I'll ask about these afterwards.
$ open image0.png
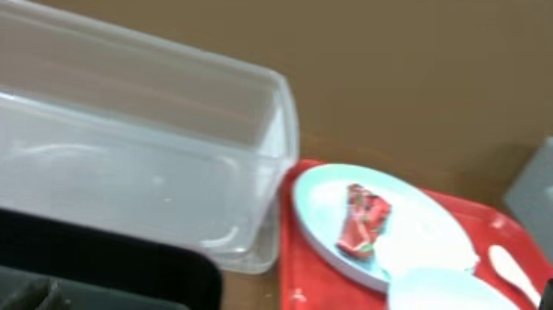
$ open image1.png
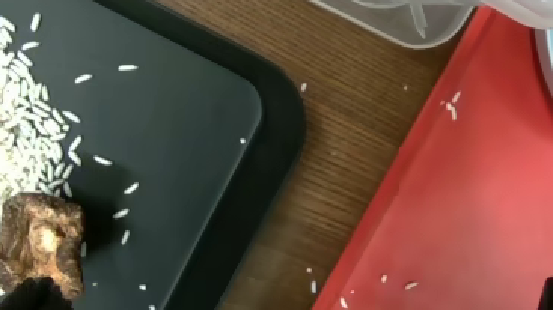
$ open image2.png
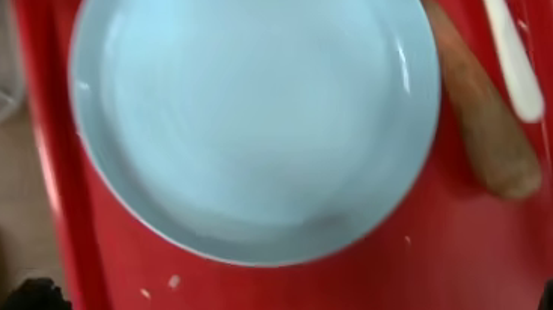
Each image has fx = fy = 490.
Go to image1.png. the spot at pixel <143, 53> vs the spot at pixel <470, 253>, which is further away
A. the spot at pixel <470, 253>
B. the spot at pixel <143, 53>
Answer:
A
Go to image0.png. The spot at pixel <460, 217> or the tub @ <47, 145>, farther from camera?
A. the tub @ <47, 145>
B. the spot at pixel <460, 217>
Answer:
B
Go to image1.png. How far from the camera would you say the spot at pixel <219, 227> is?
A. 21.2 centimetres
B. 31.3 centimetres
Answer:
A
